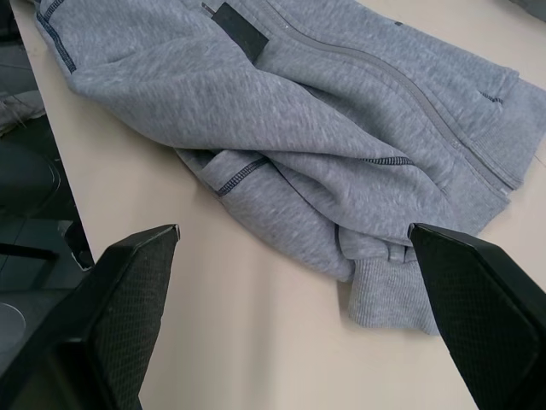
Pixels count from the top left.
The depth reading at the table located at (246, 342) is 0.207m.
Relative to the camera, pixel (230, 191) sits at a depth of 0.204m.
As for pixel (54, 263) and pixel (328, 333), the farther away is pixel (54, 263).
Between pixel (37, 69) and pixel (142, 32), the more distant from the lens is pixel (37, 69).
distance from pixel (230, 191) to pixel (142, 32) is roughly 0.119m
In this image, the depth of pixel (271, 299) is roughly 0.218m.
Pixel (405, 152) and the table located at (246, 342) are 0.160m apart.
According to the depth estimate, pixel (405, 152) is 0.226m from the camera.
